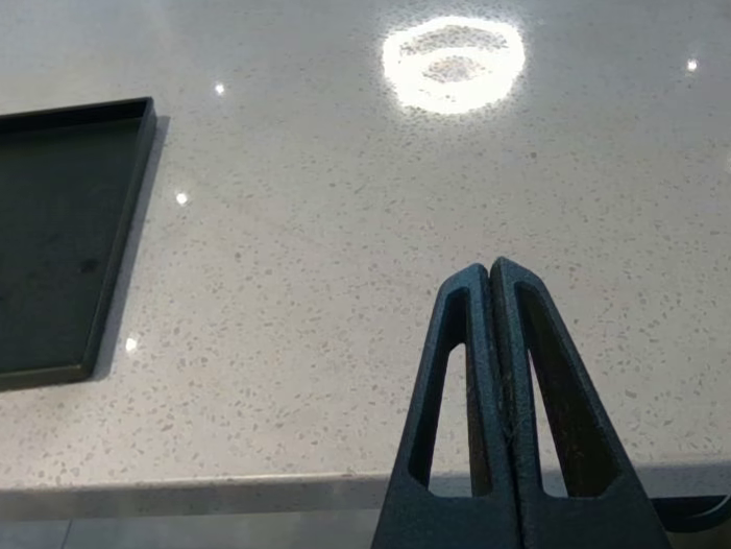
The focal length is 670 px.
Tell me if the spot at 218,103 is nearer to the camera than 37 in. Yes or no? Yes
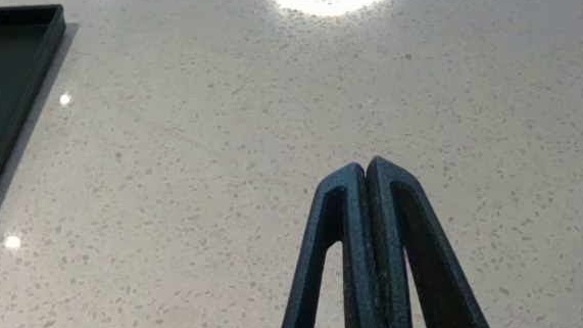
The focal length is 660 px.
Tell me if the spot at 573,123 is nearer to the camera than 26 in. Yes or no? Yes
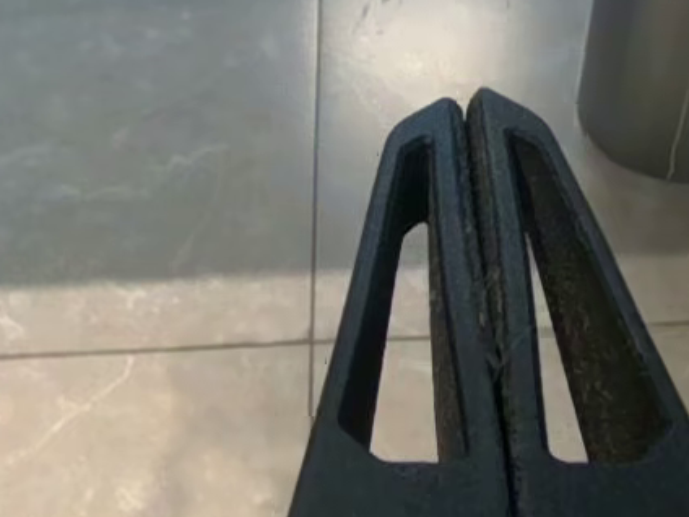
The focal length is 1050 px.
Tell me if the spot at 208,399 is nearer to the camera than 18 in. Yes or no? No
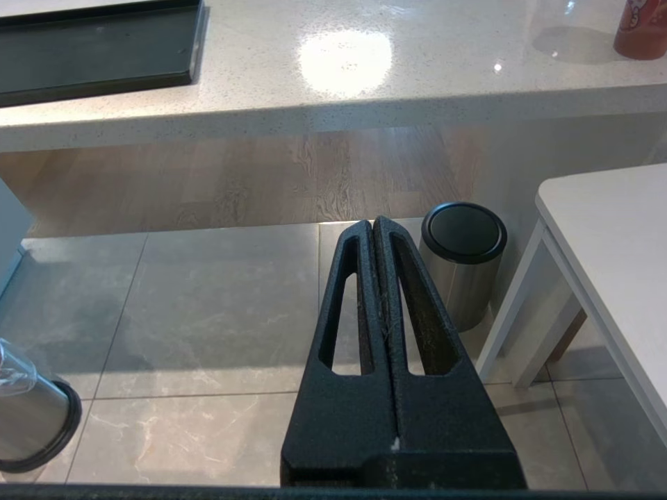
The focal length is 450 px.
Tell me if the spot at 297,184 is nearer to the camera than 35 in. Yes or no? No
